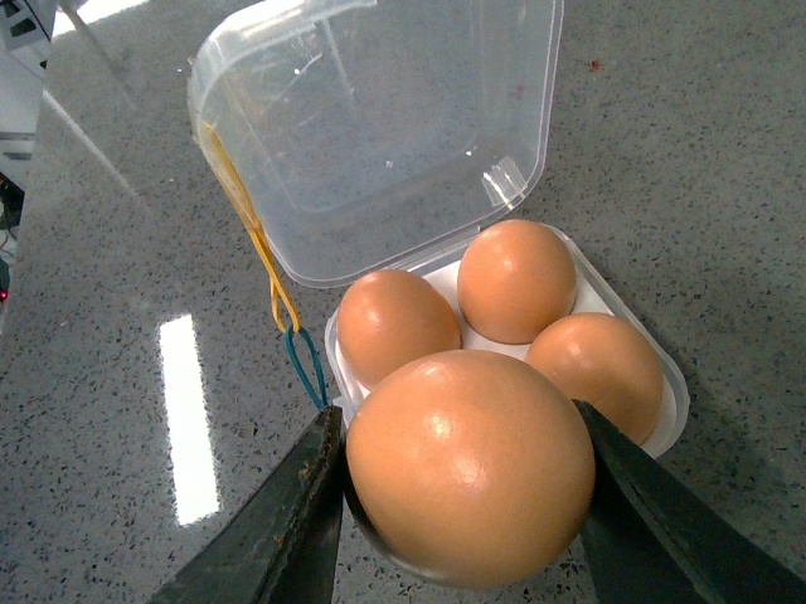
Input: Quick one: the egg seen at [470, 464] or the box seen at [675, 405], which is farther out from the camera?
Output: box
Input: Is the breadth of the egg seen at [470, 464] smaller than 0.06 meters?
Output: yes
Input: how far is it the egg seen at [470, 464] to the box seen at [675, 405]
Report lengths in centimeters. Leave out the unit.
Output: 9.7
